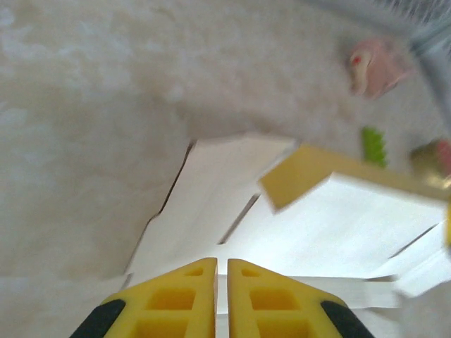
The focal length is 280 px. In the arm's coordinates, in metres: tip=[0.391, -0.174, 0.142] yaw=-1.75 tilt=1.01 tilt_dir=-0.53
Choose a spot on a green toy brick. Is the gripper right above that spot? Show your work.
Green toy brick: pixel (375, 154)
Where the gripper would land: (136, 290)
Gap right in the picture ≈ 0.294 m
Gap up in the picture ≈ 0.181 m
Picture right, in the arm's axes = (cos(yaw), sin(yaw)) = (cos(-1.75), sin(-1.75)) = (-0.178, -0.984)
Picture up, in the arm's axes = (-sin(yaw), cos(yaw)) = (0.984, -0.178)
Move = gap right × picture right + gap up × picture up = 0.294 × (-0.178, -0.984) + 0.181 × (0.984, -0.178) = (0.126, -0.322) m
Target = tip + move = (0.391, -0.174) + (0.126, -0.322) = (0.517, -0.496) m
Length of the move = √(0.126² + (-0.322)²) = 0.346 m
Lined up (within 0.02 m)? 0.346 ≥ 0.02, so no
